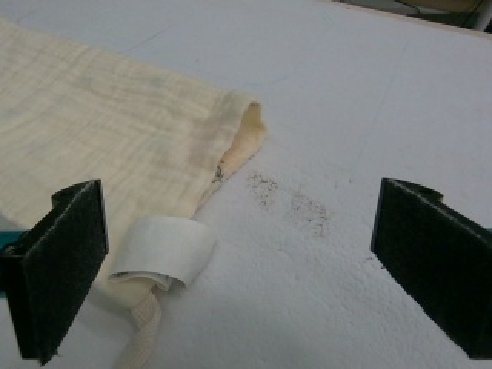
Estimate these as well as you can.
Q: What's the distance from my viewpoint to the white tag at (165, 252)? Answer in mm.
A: 138 millimetres from the camera.
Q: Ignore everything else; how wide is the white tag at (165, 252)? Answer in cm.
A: 3.9 centimetres
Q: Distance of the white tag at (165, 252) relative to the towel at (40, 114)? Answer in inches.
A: They're about 5.7 inches apart.
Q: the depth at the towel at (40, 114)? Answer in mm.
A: Around 221 millimetres.
